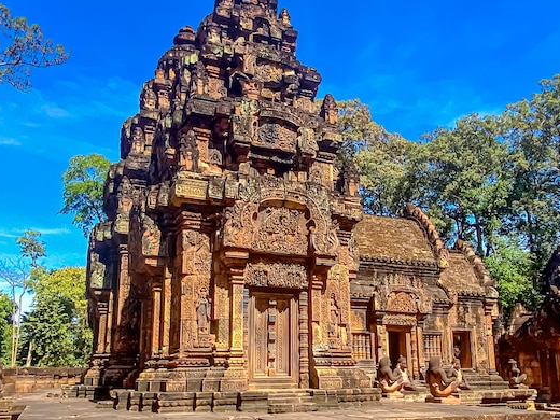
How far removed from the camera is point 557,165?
95.6 feet

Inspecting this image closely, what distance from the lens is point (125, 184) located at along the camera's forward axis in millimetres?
15057

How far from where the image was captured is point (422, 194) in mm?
30390

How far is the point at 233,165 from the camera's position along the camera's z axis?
1102 cm

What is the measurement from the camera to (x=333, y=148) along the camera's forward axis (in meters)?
12.4

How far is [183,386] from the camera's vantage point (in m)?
8.95

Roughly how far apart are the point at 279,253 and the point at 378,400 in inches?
123

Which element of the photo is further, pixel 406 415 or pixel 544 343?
pixel 544 343

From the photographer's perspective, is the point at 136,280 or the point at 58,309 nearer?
the point at 136,280

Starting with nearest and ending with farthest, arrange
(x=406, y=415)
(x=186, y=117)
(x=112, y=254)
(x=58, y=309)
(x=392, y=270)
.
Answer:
(x=406, y=415) → (x=186, y=117) → (x=112, y=254) → (x=392, y=270) → (x=58, y=309)

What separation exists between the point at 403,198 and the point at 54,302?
19.1 meters

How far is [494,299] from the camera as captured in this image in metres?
20.4

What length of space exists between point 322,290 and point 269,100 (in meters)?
4.63

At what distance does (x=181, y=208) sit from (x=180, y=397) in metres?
3.23

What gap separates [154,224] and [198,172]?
1269mm

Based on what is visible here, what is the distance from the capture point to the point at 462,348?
20.3 metres

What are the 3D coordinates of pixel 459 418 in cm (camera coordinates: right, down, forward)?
(235, 273, 737)

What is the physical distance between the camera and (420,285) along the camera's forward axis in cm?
1801

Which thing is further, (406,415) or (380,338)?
(380,338)

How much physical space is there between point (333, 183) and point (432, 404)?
4992mm

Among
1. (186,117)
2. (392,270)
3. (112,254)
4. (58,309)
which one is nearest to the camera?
(186,117)

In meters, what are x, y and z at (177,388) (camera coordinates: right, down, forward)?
(-1.61, 2.80, 8.92)

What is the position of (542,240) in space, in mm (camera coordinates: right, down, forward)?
(13456, 1573, 28758)
